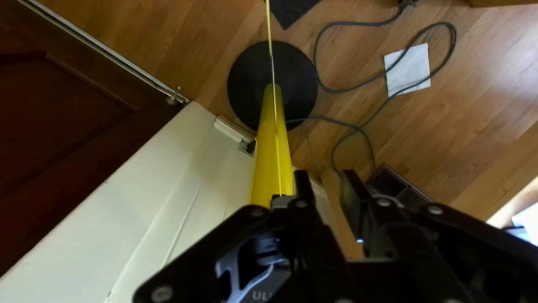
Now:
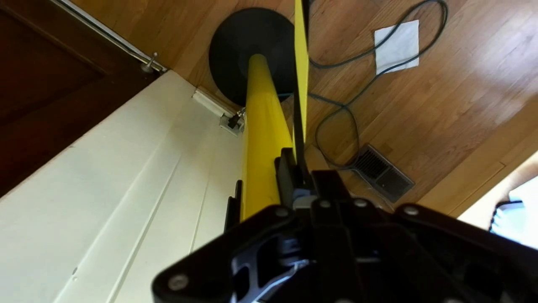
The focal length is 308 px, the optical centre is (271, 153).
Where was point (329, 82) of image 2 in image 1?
[342, 106]
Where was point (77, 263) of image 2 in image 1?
[111, 287]
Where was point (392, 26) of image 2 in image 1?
[401, 50]
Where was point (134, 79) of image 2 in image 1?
[160, 113]
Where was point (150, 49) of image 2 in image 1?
[174, 83]
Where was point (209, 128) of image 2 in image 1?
[229, 154]
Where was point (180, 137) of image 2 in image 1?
[201, 165]
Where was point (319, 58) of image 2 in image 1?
[331, 84]
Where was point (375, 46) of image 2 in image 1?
[386, 69]
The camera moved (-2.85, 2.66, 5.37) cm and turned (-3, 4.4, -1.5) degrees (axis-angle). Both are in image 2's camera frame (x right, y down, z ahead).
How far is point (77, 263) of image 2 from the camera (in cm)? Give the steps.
Same point in image 1: (111, 287)
Lens distortion: small
Corrected for the turn = (111, 287) rotated by (3, -4.4, 1.5) degrees = (80, 269)
Parallax in y = 269 - 263 = 6 px, too small to triangulate
Depth by eye ≈ 37.5 cm
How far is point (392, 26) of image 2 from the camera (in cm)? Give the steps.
Same point in image 1: (401, 50)
Lens distortion: small
Corrected for the turn = (401, 50) rotated by (3, -4.4, 1.5) degrees = (379, 38)
Parallax in x = 379 - 392 = -13 px
Pixels from centre = 379 - 271 = 108 px
Depth = (focal length × move right - pixels from centre × move ahead) / parallax = (308 × (-2.85) - 108 × 5.37) / (-13) = (-877.8 - 579.96) / (-13) = -1457.76 / (-13) = 112.1 cm
